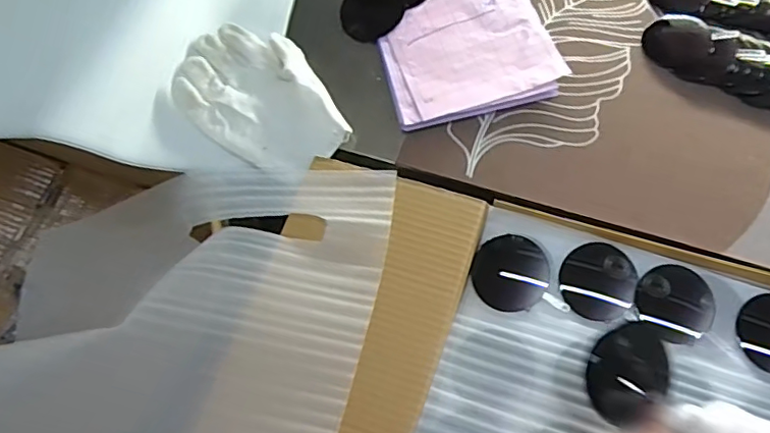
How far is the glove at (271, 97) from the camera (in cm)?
52.6
